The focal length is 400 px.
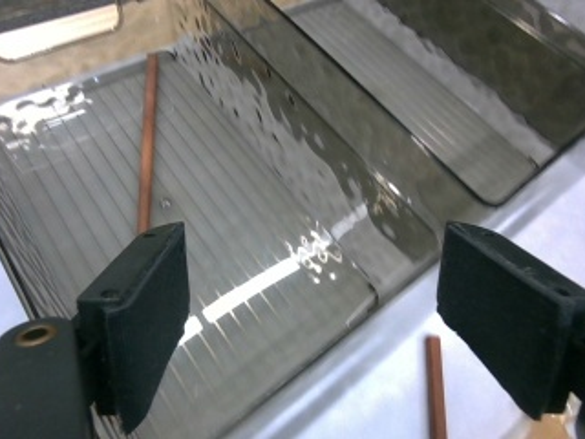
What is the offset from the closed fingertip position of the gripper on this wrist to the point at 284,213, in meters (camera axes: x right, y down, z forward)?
(-0.012, -0.012, 0.146)

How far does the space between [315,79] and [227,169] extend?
0.08 metres

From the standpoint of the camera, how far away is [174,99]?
293 millimetres

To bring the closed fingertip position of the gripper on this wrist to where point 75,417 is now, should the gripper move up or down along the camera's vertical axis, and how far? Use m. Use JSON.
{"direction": "down", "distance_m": 0.017}

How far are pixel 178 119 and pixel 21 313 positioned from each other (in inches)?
6.21

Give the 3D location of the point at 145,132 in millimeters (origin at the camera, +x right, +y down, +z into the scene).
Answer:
(-99, -59, 265)

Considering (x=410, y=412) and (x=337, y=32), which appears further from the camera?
(x=337, y=32)

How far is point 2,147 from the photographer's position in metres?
0.25

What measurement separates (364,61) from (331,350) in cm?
25.2

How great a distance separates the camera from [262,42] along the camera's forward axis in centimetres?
27.2

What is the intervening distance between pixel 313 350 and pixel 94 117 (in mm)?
215

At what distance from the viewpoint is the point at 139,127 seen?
276 mm

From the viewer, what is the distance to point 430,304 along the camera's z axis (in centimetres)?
24.7

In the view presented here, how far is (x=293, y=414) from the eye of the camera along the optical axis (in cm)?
20.3

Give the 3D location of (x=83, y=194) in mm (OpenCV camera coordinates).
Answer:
(-130, -15, 243)

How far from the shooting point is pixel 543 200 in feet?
1.00

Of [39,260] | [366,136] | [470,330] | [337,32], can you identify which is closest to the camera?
[470,330]

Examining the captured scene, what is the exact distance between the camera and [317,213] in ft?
0.83

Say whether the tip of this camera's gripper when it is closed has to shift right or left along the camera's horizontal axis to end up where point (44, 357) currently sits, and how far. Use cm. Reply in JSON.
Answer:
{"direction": "left", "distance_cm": 4.3}

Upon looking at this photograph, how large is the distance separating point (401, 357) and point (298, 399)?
0.210 ft

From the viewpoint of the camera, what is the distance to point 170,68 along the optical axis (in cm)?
30.8

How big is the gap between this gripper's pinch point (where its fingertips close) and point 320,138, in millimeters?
112

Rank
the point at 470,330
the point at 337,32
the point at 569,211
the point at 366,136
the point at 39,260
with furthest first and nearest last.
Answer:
the point at 337,32, the point at 569,211, the point at 366,136, the point at 39,260, the point at 470,330

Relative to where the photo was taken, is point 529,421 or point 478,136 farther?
point 478,136

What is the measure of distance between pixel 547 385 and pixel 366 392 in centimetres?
15.9

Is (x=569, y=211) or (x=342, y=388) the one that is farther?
(x=569, y=211)

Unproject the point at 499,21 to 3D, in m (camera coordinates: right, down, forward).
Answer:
(0.151, -0.145, 0.290)
